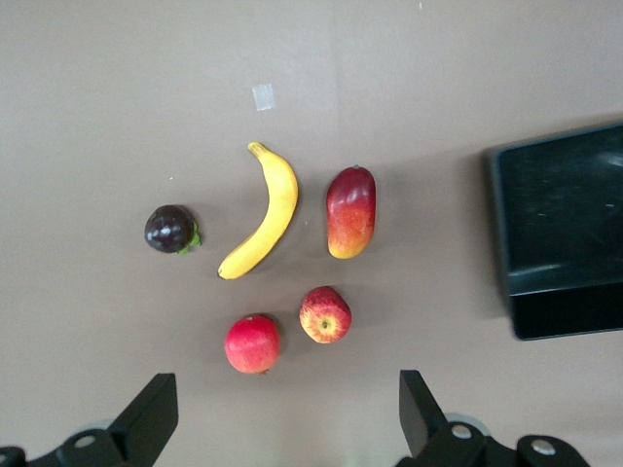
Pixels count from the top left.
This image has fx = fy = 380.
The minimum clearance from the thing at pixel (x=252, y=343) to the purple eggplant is 11.8 centimetres.
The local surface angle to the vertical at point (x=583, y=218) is 90°.
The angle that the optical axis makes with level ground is 73°.
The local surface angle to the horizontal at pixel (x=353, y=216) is 5°.
